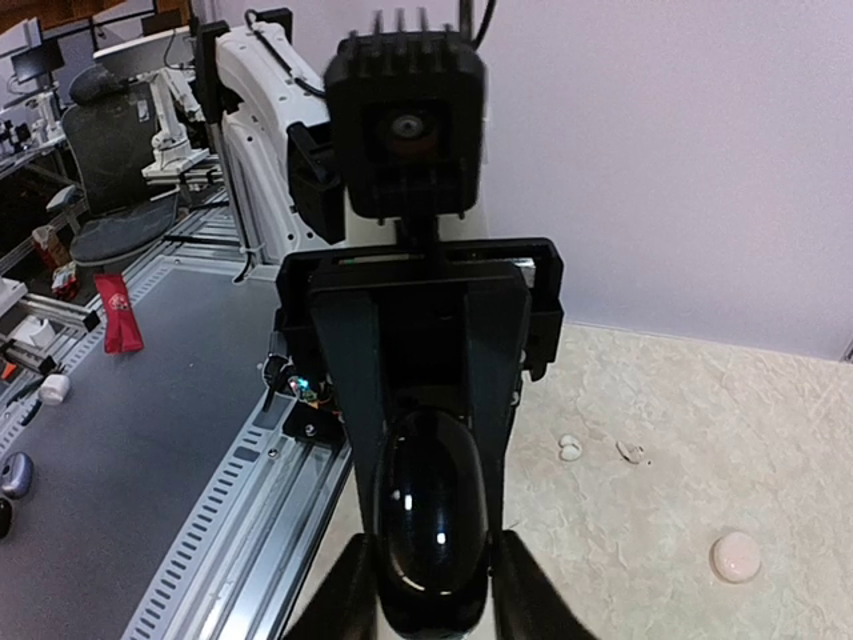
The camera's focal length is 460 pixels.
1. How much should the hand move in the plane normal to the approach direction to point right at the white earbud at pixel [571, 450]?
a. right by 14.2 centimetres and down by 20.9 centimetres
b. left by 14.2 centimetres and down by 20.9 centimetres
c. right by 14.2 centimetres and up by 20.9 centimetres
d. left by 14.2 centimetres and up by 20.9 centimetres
a
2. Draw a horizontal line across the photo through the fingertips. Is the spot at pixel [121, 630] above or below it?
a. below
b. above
a
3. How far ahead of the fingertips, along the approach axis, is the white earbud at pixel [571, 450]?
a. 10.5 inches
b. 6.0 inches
a
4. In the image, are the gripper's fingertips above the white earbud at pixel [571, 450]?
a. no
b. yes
a
